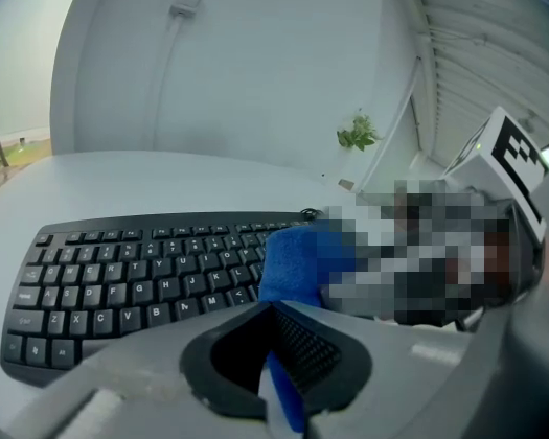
In camera coordinates, the spot at pixel 160,256 has a depth of 4.3 inches.
A straight line from the spot at pixel 199,240 to the spot at pixel 133,225 would be 2.7 inches long.
Comparing how far the spot at pixel 229,280 and the spot at pixel 134,172 are from the camera, the nearer is the spot at pixel 229,280.
The depth of the spot at pixel 248,231 is 6.8 inches.
The spot at pixel 199,240 has a depth from the camera of 5.3 inches.
The distance between the lens and the spot at pixel 133,225 is 4.7 inches.
In the real scene, the spot at pixel 318,263 and the spot at pixel 248,231 are separated by 3.8 inches, point to point.
